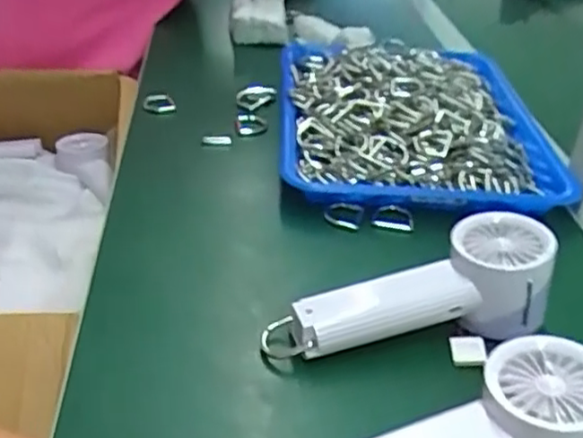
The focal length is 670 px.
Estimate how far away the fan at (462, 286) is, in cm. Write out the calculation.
Opposite edges: (261, 333), (546, 304)
Actual size ≈ 19.0 cm
Size in pixels = sqrt((546 - 261)^2 + (333 - 304)^2) = 286 px
Distance from the camera = focal length * actual size / size in pixels = 670 * 19.0 / 286 = 44.5 cm
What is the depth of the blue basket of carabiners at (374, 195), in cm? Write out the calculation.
Opposite edges: (279, 172), (582, 187)
Actual size ≈ 30.2 cm
Size in pixels = sqrt((582 - 279)^2 + (187 - 172)^2) = 303 px
Distance from the camera = focal length * actual size / size in pixels = 670 * 30.2 / 303 = 66.8 cm
